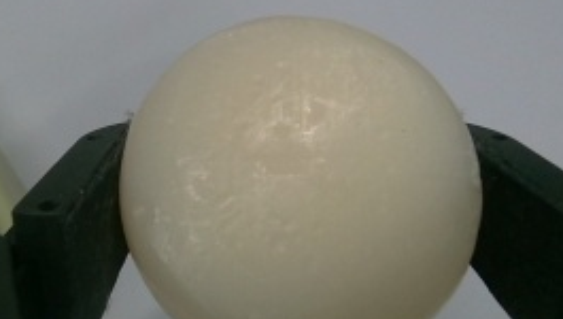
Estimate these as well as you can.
**Distance between pixel (66, 166) and pixel (1, 149) please
Use centimeters. Number only.**
14.4

**Pixel (73, 262): less than 10 cm from camera?**
yes

**Is there a ball in this image?**
yes

